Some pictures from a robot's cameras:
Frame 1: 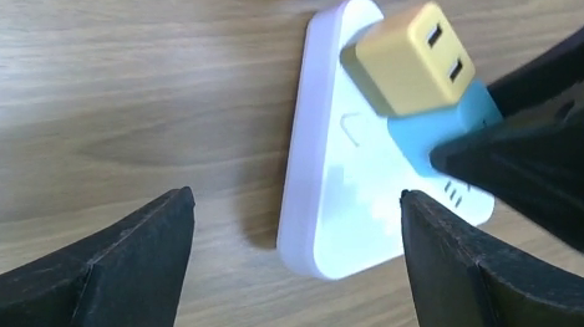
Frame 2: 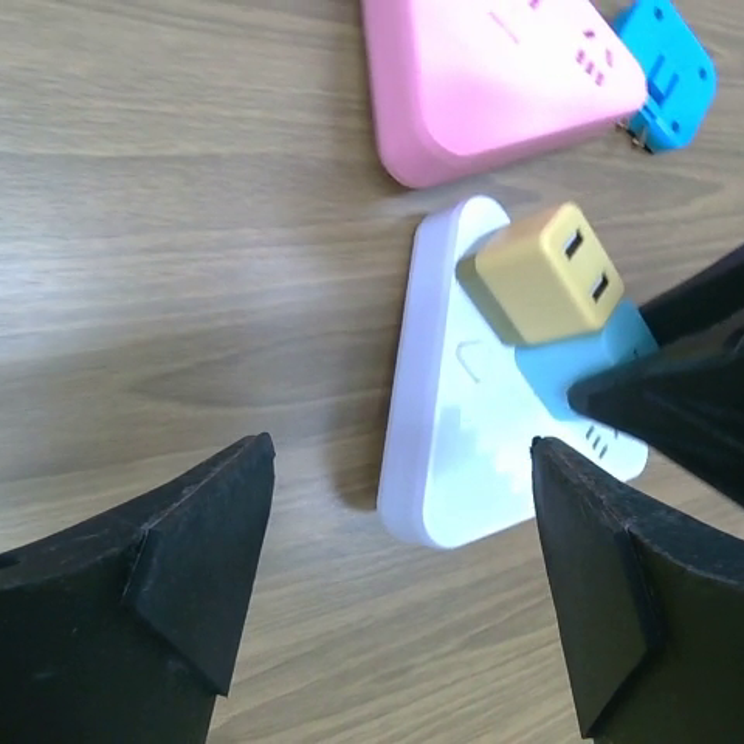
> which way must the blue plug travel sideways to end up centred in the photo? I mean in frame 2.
left
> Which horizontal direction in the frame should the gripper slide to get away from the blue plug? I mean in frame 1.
left
